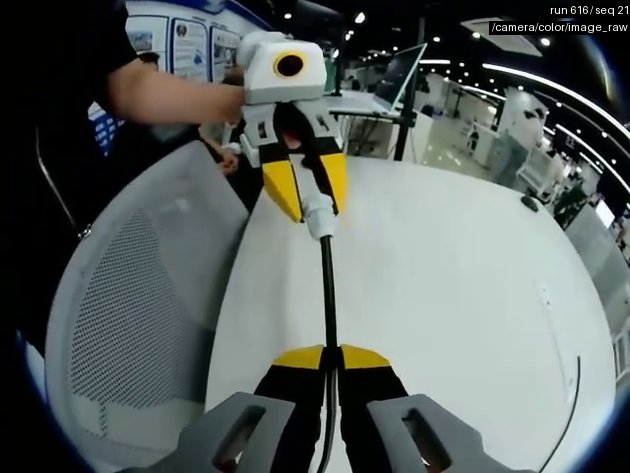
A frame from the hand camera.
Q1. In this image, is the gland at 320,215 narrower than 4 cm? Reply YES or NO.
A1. YES.

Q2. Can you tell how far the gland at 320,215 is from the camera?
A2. About 12.8 cm.

